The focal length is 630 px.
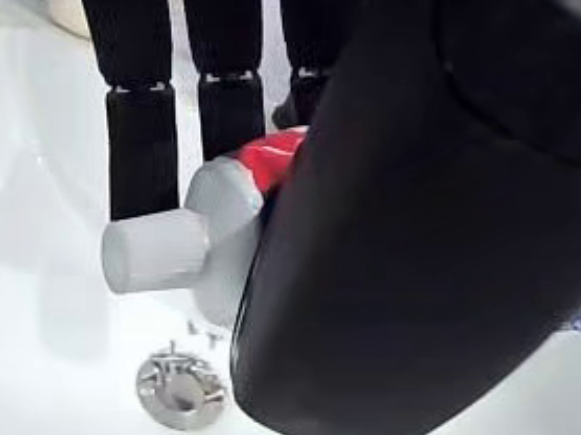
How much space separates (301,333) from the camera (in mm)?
82

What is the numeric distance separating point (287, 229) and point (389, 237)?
18mm

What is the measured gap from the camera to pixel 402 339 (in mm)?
75

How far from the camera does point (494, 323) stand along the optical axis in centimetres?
6.9

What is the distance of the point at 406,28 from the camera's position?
54 millimetres

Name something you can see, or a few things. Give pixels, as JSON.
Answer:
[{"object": "drain", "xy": [180, 385]}, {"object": "white cap", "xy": [149, 254]}]

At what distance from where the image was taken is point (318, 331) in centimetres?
8.0

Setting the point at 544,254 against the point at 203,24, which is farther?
the point at 203,24

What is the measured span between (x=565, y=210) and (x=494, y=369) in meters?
0.029

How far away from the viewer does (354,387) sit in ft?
0.279

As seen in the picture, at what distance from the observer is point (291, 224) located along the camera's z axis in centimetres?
7.7

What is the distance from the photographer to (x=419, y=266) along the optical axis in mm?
66

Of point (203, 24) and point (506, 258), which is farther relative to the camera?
point (203, 24)

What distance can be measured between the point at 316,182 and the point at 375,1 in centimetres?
2.1

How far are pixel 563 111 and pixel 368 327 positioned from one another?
36 mm

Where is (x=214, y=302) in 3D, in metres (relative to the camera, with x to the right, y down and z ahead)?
(-0.012, 0.013, 0.103)

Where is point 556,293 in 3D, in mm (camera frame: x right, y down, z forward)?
(26, 7, 64)

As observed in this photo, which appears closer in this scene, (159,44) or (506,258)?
(506,258)
